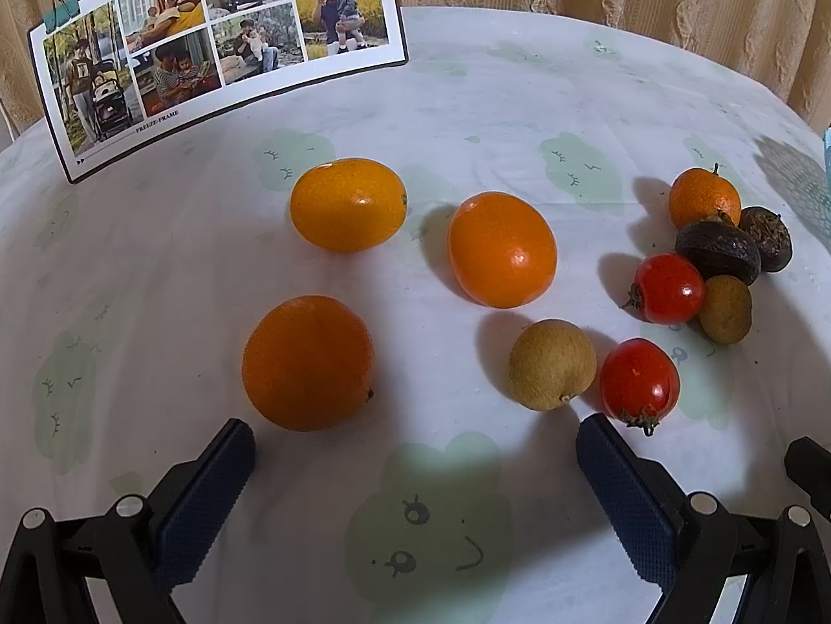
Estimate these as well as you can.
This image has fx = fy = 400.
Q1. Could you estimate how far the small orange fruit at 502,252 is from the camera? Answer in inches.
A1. 4.8 inches

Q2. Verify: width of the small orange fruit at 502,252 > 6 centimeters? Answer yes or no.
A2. no

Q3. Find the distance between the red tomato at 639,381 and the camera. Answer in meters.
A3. 0.100 meters

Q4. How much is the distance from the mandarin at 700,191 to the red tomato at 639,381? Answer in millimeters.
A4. 110 millimeters

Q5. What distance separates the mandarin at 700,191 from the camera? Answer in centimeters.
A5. 14.3 centimeters

